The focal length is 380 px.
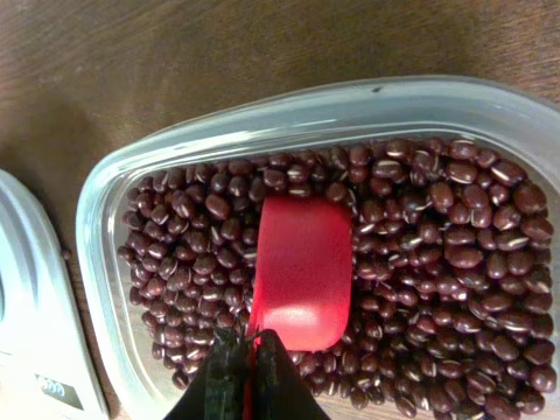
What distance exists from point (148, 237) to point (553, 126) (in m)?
0.122

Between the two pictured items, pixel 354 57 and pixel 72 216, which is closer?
pixel 354 57

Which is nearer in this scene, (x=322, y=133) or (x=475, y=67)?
(x=322, y=133)

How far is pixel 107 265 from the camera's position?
140 mm

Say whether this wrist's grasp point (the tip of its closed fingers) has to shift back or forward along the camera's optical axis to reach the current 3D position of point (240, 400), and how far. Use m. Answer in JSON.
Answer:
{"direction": "back", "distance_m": 0.027}

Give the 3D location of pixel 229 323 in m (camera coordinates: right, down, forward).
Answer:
(-0.018, 0.039, 0.130)

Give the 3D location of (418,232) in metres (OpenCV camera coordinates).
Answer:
(0.039, 0.006, 0.110)

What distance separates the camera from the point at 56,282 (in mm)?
267

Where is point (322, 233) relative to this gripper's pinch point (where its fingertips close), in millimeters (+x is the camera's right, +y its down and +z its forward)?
(19, -27, 19)

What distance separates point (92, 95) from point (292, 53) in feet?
0.461

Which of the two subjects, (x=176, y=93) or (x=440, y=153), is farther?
(x=176, y=93)

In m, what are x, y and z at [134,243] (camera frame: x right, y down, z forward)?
(-0.055, 0.013, 0.140)

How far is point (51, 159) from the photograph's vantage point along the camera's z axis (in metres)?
0.266

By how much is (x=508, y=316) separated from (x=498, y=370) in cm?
1.6

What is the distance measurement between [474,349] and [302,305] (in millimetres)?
52

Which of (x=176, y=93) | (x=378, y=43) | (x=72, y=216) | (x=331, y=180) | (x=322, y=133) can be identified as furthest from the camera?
(x=72, y=216)

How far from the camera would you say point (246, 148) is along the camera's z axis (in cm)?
11.3

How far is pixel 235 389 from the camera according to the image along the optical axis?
0.065 metres

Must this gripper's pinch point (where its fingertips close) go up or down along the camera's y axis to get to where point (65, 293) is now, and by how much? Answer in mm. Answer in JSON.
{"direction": "down", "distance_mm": 28}

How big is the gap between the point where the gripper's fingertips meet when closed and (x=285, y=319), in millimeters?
18

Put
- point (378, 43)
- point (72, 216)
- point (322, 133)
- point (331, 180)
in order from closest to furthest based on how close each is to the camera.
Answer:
point (322, 133)
point (331, 180)
point (378, 43)
point (72, 216)

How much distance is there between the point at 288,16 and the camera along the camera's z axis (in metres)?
0.160

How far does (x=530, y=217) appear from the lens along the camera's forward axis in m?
0.099

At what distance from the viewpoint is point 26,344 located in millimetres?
299

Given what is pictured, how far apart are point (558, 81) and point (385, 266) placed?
0.080 m

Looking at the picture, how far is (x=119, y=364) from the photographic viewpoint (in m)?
0.144

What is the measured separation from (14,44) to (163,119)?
15.9cm
